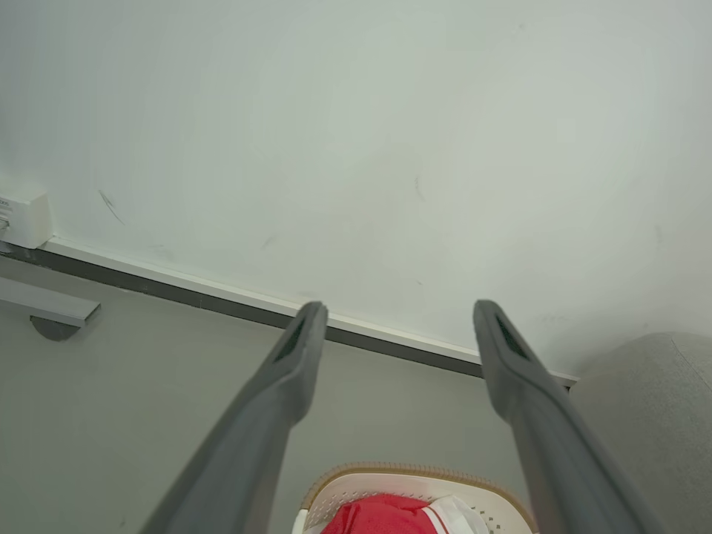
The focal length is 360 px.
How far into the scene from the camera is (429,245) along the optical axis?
2.064ft

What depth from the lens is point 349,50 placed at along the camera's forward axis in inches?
19.06

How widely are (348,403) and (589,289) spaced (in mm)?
506

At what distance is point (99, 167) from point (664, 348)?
946 millimetres

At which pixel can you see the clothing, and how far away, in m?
(377,515), 0.397 m

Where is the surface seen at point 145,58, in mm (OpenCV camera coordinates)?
(-283, -281, 516)

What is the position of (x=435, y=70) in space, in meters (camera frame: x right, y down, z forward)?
(0.107, -0.264, 0.485)

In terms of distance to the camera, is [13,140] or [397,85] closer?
[397,85]

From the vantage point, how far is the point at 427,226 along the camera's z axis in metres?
0.610

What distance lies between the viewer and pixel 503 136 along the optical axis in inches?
20.47

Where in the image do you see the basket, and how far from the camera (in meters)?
[361,485], 0.422 meters

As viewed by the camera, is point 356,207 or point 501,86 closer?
point 501,86

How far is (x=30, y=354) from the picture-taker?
578 mm

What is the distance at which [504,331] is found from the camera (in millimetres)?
89

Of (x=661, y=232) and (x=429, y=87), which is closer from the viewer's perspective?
(x=429, y=87)

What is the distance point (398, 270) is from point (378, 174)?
182 mm

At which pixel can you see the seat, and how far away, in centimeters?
[702,430], 40.8 centimeters

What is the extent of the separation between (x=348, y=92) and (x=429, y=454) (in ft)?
1.965

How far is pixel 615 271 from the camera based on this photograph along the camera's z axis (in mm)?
621

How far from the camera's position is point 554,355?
748 mm
